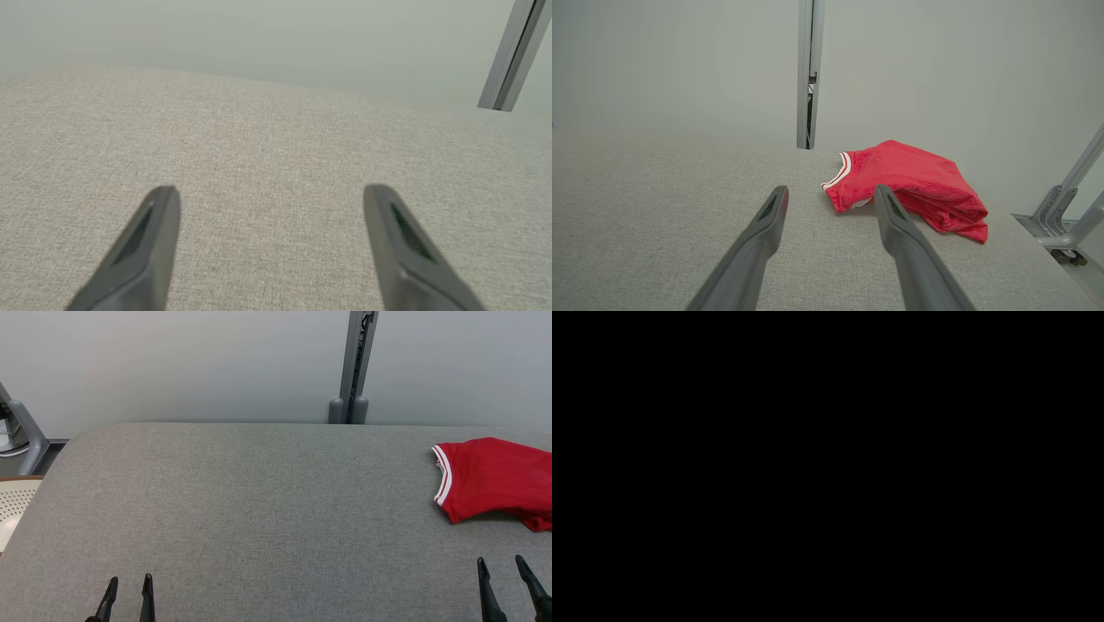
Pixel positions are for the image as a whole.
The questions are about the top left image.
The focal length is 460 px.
farthest of the surface at (387, 107) and the surface at (39, 143): surface at (387, 107)
lens-to-surface at (155, 72) distance (centimeters): 52
estimated 3D distance, the surface at (27, 141) to the surface at (155, 72) (centimeters): 20
